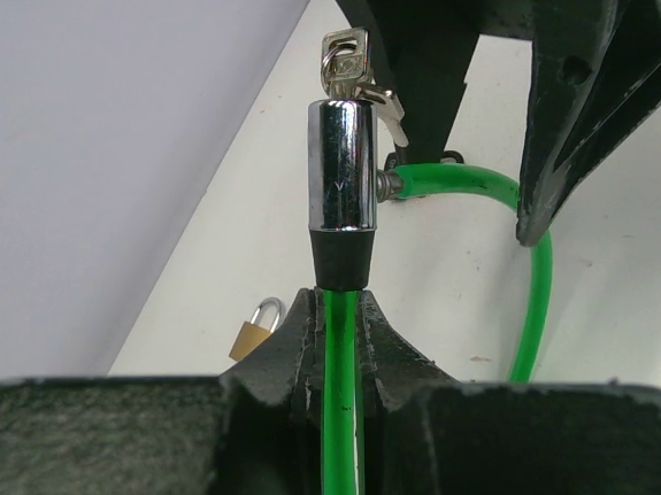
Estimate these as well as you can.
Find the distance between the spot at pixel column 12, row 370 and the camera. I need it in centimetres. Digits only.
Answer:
55.6
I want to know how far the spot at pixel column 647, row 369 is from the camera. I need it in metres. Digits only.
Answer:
0.254
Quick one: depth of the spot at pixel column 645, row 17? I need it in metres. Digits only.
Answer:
0.122
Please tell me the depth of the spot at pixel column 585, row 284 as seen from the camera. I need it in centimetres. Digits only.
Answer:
29.4
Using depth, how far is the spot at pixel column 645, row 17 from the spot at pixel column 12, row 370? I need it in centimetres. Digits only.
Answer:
68.0
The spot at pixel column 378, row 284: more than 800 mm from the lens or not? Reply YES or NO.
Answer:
NO.
